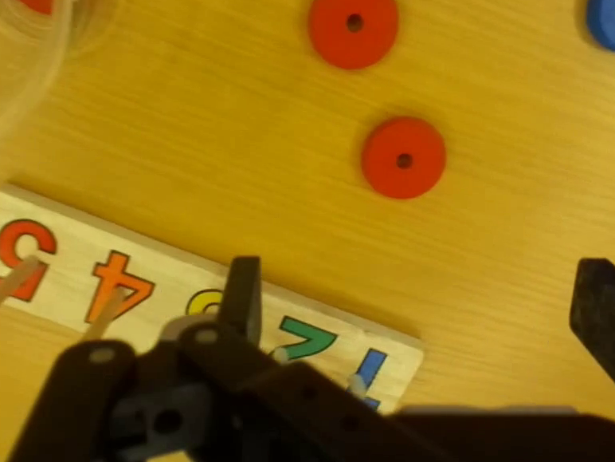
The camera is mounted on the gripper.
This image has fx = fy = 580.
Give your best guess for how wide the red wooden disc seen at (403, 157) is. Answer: about 37 mm
